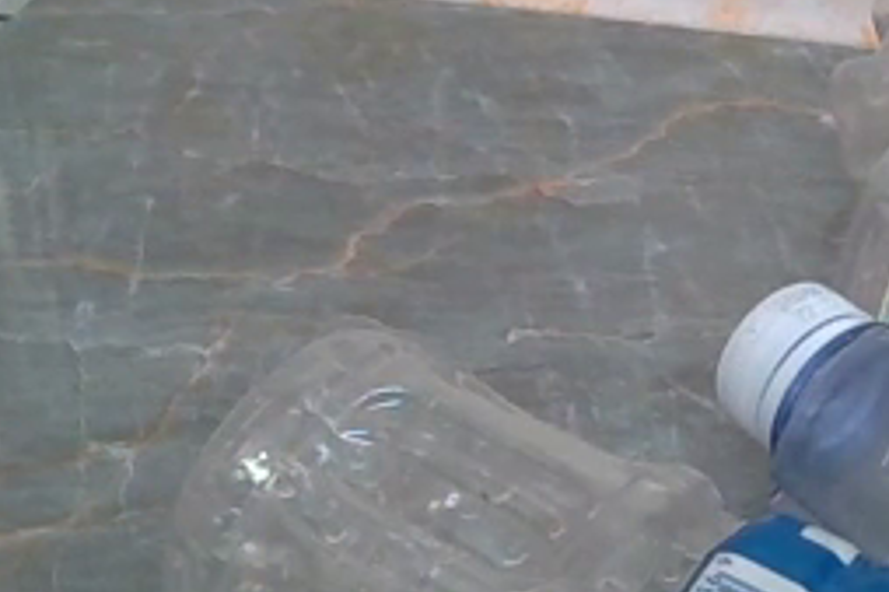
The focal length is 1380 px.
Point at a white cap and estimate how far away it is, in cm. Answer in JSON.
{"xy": [789, 331], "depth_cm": 25.5}
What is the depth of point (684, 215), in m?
0.36
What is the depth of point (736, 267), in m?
0.34
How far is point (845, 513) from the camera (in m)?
0.23
